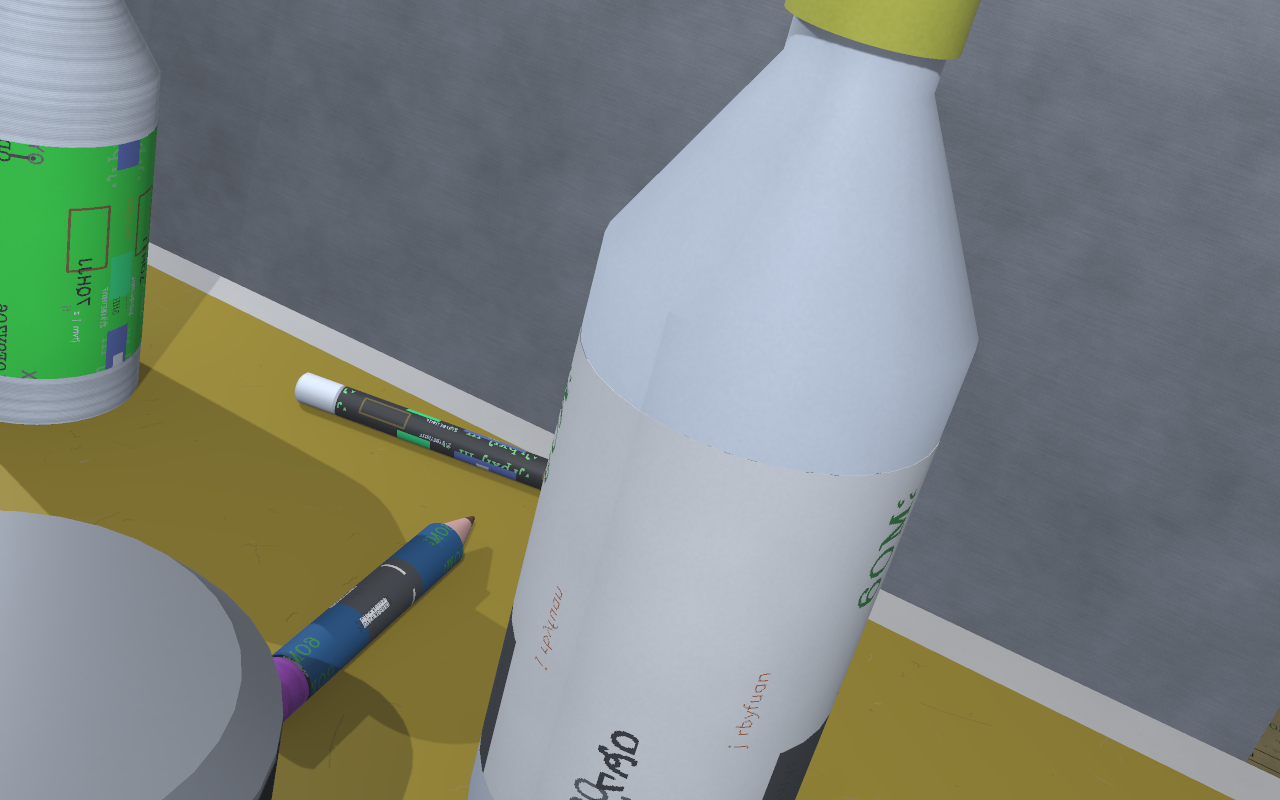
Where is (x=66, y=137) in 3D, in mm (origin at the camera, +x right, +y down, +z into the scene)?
(-147, -67, 337)

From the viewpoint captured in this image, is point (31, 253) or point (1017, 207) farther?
point (1017, 207)

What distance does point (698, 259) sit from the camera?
211mm

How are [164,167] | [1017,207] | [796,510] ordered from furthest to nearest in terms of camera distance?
[164,167] → [1017,207] → [796,510]

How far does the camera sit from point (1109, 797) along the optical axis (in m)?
0.344

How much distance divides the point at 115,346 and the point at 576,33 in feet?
1.452

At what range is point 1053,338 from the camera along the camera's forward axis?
0.697 meters

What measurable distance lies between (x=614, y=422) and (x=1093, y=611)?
58.5 cm

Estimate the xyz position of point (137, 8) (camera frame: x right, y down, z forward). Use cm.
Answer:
(-34.1, -26.6, 89.5)

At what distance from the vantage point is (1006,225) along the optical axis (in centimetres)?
68.8

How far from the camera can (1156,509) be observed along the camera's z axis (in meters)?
0.703

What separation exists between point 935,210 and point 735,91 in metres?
0.533

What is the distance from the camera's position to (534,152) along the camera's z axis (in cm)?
79.7

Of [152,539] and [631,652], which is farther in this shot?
[152,539]

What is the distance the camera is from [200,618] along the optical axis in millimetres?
122

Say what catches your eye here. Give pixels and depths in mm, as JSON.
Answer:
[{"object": "marker", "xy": [367, 611], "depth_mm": 319}]

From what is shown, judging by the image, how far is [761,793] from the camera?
25.6 cm

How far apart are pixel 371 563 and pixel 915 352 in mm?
192
